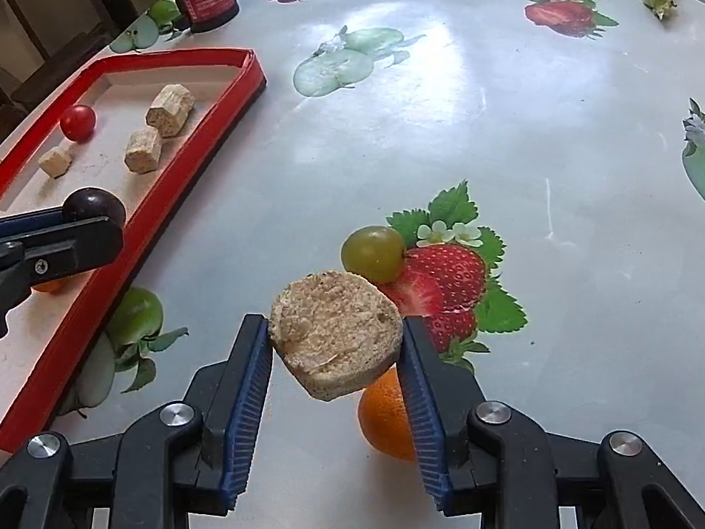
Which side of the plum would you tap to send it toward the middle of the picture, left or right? Left
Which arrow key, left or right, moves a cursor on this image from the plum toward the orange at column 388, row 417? Right
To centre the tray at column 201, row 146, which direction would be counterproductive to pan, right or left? Right
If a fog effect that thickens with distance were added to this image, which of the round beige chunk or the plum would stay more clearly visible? The round beige chunk
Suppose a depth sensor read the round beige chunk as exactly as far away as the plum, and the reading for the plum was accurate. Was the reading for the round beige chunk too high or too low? Too high
